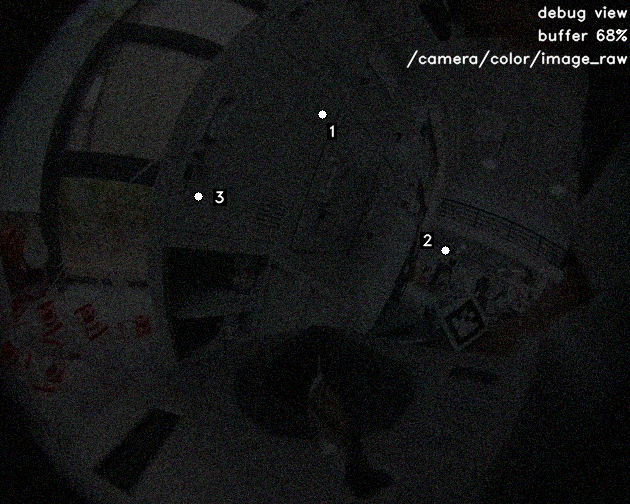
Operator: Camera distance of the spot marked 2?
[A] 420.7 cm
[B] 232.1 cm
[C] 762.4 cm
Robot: A
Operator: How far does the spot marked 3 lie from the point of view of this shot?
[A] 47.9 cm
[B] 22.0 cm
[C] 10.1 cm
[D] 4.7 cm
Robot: B
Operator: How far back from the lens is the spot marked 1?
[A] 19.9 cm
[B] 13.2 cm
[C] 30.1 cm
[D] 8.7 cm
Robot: C
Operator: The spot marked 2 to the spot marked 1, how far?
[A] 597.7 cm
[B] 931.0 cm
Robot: A
